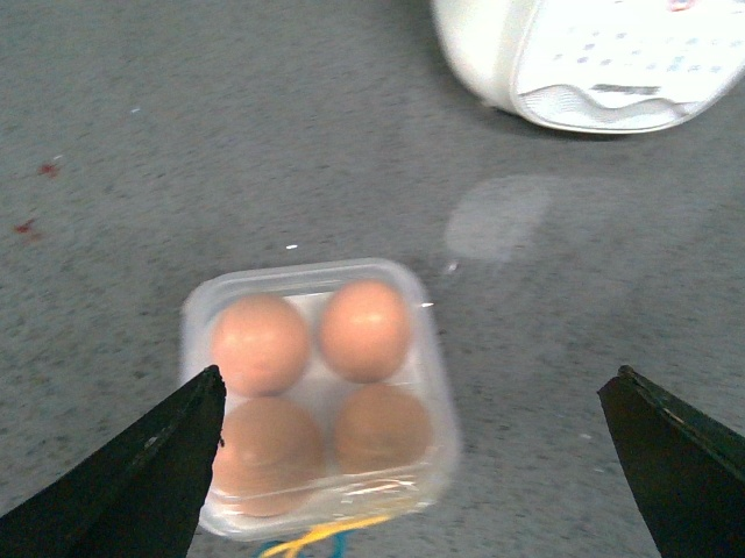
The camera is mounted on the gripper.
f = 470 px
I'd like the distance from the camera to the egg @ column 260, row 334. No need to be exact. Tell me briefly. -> Approximately 18 centimetres.
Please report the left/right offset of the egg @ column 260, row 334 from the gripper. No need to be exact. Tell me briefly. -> It comes to 5 centimetres left.
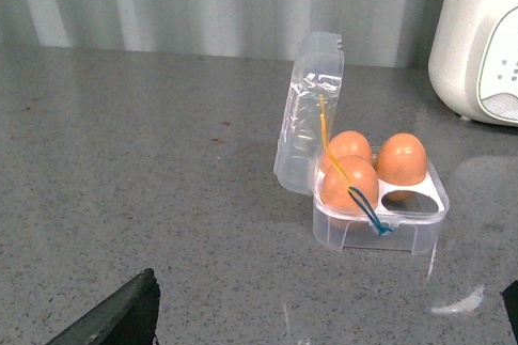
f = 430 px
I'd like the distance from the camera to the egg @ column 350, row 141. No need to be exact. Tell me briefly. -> Approximately 34 centimetres.
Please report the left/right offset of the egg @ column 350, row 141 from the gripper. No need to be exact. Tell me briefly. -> It comes to 4 centimetres right.
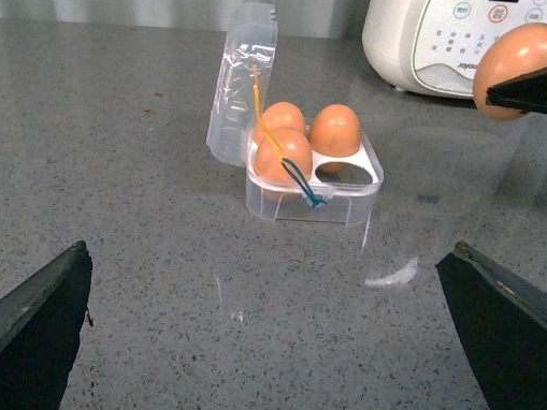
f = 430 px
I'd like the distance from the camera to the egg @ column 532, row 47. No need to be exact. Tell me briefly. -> Approximately 23 centimetres.
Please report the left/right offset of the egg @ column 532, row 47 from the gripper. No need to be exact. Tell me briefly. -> It comes to 16 centimetres right.
